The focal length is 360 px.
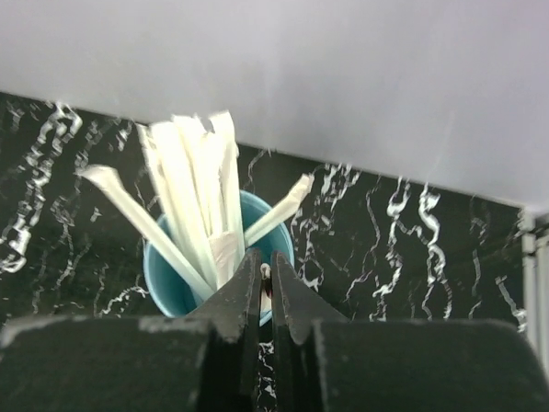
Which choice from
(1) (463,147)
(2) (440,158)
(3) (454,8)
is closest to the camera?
(3) (454,8)

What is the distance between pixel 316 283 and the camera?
0.404m

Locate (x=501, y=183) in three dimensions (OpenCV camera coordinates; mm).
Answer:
(265, -26, 419)

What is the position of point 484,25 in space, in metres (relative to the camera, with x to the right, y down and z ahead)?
(0.141, -0.121, 0.242)

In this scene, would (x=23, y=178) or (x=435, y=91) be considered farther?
(x=23, y=178)

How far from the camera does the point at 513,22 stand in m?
0.237

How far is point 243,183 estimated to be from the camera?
0.440m

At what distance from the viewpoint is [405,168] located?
43.3cm

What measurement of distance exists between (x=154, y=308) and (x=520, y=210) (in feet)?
1.501

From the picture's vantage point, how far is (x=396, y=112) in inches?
13.52

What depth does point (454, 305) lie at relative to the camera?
0.406 metres

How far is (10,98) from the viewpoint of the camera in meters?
0.460

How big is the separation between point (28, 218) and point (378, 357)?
47.6 centimetres

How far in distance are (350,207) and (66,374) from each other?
423 mm

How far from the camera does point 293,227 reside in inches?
16.76

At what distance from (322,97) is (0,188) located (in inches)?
15.19

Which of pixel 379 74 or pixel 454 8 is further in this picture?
pixel 379 74

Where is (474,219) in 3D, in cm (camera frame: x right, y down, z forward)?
(24.6, 1.7, 44.4)

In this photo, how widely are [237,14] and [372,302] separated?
0.315m

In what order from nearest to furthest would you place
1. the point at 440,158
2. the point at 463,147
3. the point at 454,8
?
the point at 454,8
the point at 463,147
the point at 440,158

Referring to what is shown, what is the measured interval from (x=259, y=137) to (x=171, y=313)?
254 mm

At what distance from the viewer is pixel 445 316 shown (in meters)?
0.401

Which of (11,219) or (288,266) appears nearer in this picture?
(288,266)
